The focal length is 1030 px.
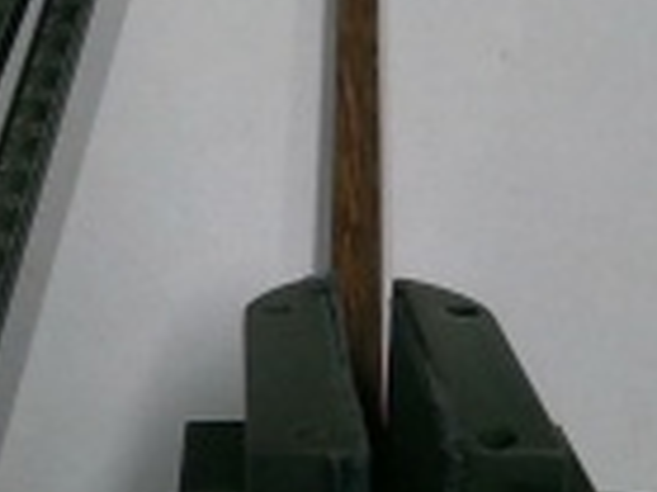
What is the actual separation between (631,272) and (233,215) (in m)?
0.049

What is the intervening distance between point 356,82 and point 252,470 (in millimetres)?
74

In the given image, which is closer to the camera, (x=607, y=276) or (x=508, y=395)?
(x=508, y=395)

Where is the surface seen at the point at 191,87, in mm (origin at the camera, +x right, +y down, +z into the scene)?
(-18, -20, 134)

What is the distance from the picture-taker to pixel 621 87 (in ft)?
0.467

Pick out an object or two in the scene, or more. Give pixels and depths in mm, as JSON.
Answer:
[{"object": "brown chopstick", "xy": [356, 21], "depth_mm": 142}]

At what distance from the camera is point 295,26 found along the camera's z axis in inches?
5.54

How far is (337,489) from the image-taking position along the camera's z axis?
0.075 m

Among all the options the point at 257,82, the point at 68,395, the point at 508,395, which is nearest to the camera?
the point at 508,395

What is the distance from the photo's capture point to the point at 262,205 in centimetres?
12.6

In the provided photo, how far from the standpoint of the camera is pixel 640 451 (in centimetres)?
11.7

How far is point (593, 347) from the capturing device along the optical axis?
0.122 m

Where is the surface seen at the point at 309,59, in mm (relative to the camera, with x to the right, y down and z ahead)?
(-3, -25, 138)

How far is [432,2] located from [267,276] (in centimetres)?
5.0

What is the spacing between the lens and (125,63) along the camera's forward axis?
13.4cm

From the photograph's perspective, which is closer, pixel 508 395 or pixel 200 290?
pixel 508 395

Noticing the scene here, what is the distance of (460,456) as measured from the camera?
0.074 m

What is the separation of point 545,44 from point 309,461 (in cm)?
8.8
